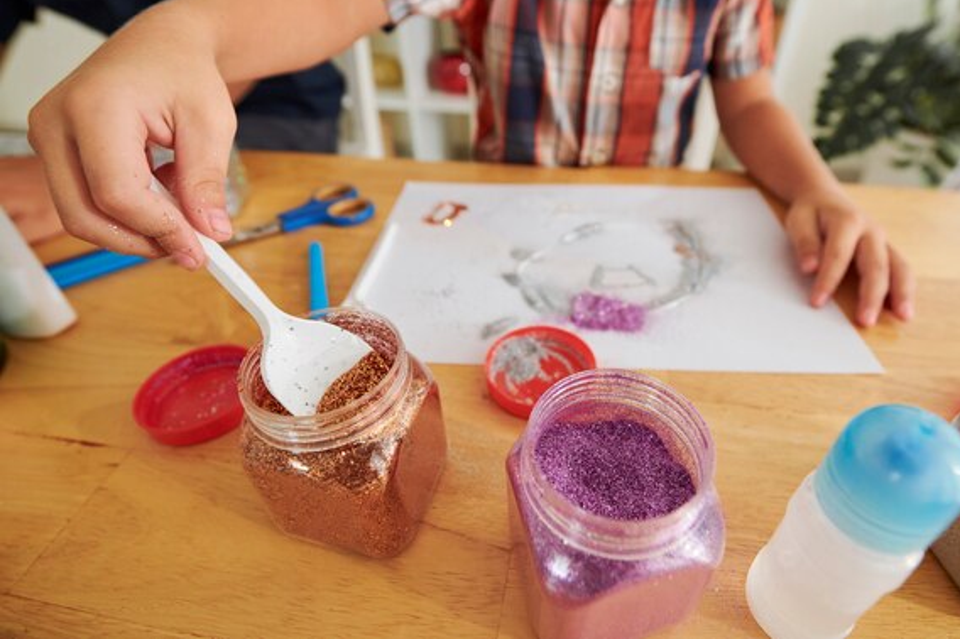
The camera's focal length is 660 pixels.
[INFO] the small red lid @ (191, 396) major axis length: 5 cm
[INFO] width across the glass jar of brown glitter @ (349, 447): 7 cm
[INFO] the small red lid @ (191, 396) depth estimate: 26 cm
